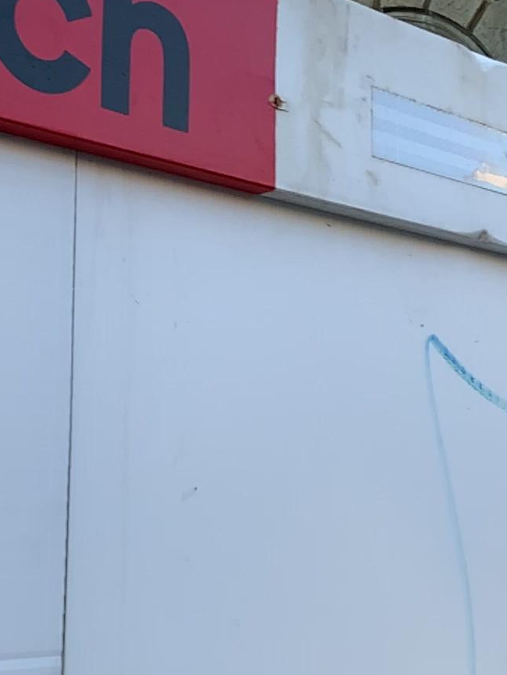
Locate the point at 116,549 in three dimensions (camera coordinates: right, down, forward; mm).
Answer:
(-80, 125, 729)

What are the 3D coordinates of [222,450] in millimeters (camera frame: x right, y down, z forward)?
(-20, 72, 792)

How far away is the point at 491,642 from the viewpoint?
95cm

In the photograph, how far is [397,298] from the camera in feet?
3.03

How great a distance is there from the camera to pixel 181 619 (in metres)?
0.76

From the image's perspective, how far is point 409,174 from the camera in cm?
91

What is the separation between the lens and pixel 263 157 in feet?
2.67

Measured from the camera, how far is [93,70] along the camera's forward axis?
727 mm

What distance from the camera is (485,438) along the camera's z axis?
97 centimetres

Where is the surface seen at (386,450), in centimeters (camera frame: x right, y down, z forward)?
(10, 8, 90)

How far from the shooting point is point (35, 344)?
0.70 metres

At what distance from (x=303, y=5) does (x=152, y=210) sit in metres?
0.19

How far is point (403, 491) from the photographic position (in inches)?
35.8
